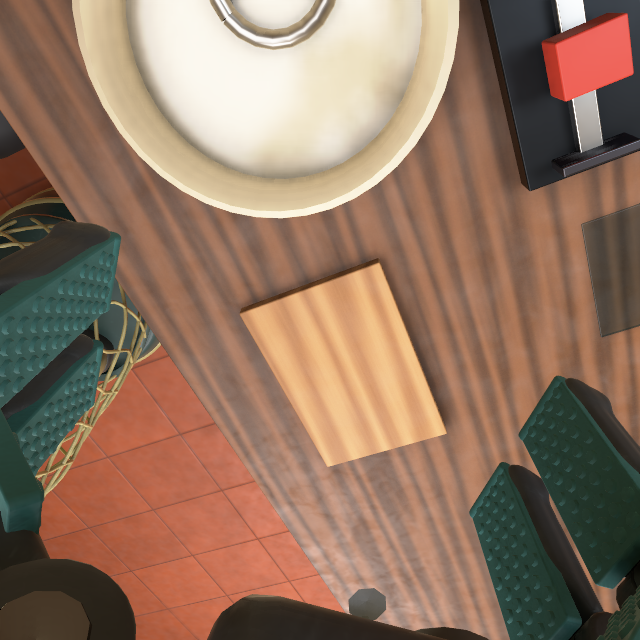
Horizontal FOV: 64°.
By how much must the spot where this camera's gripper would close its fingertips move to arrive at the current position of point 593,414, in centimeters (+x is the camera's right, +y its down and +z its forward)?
(6.2, 0.3, -1.9)

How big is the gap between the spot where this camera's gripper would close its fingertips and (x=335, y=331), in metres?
0.498

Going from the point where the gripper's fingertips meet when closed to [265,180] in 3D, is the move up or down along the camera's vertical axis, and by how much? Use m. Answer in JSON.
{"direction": "up", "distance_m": 0.158}

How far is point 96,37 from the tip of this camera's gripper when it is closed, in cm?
40.4

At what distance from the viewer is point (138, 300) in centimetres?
63.5

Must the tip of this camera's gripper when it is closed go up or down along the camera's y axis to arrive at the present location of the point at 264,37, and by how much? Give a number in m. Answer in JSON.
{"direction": "up", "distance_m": 0.262}

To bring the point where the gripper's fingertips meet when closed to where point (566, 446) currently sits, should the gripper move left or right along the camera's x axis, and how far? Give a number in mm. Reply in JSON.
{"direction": "right", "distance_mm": 57}

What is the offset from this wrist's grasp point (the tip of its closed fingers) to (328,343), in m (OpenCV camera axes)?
(0.012, 0.011, 0.507)

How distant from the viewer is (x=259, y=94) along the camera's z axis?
0.484 metres

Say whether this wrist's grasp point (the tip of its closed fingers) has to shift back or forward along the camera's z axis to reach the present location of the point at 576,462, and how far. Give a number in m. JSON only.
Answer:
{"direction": "back", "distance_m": 0.021}

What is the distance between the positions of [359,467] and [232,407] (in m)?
0.213

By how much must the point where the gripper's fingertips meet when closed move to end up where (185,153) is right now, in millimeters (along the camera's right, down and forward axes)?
(-125, -175, 349)

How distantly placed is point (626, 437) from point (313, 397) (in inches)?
23.06

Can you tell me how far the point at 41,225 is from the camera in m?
1.284

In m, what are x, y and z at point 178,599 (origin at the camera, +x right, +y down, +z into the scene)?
(-0.710, 1.402, 2.587)

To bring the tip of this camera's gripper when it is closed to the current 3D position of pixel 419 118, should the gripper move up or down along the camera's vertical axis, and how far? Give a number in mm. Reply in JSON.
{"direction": "up", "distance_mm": 185}

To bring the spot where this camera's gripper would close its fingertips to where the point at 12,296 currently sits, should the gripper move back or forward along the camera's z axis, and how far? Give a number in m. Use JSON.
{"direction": "back", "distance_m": 0.050}

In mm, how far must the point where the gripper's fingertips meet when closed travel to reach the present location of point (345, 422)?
586

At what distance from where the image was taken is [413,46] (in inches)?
18.07

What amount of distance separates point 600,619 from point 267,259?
528 mm
